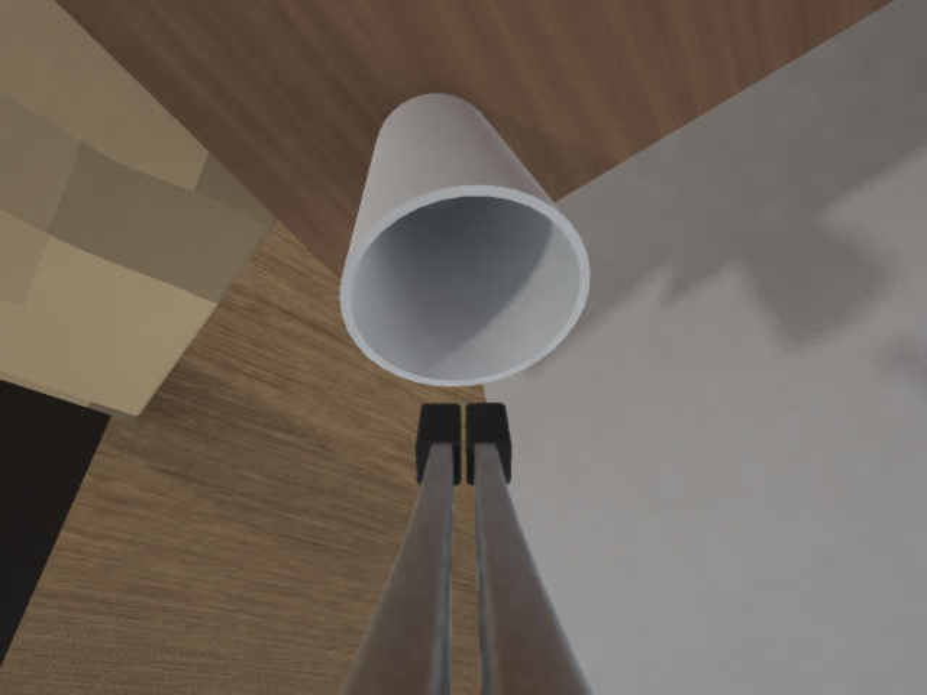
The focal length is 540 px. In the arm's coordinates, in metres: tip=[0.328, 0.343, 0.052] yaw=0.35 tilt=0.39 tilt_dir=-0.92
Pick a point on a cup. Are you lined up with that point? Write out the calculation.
Cup: pixel (458, 255)
Where the gripper would land: (417, 144)
Offset right in the image ≈ 0.013 m
Offset up in the image ≈ -0.035 m
Image right, in the arm's axes = (cos(yaw), sin(yaw)) = (cos(0.35), sin(0.35)) = (0.939, 0.343)
Image up, in the arm's axes = (-sin(yaw), cos(yaw)) = (-0.343, 0.939)
Move = offset right · image right + offset up · image up = 0.013 · (0.939, 0.343) + (-0.035) · (-0.343, 0.939) = (0.024, -0.028) m
Target = tip + move = (0.328, 0.343) + (0.024, -0.028) = (0.352, 0.315) m
Distance to move = √(0.024² + (-0.028)²) = 0.037 m
Lined up (within 0.02 m)? 0.037 ≥ 0.02, so no
